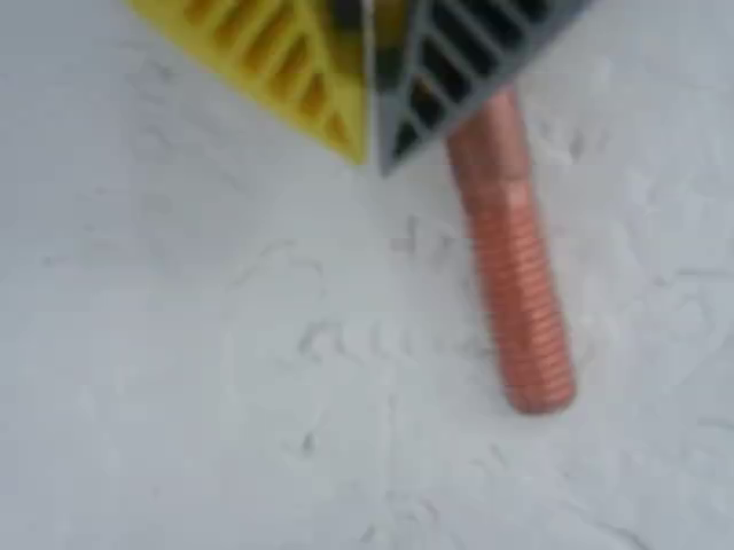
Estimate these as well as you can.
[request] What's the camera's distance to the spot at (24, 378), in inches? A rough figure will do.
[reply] I'd say 6 in.
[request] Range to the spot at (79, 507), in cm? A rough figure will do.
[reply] The depth is 14 cm.
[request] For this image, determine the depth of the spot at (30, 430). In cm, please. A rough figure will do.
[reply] I'd estimate 14 cm.
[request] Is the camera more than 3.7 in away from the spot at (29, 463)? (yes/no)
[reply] Yes.
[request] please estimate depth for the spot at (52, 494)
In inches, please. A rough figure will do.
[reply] Its depth is about 5 in.
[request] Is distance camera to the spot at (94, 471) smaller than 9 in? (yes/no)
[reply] Yes.
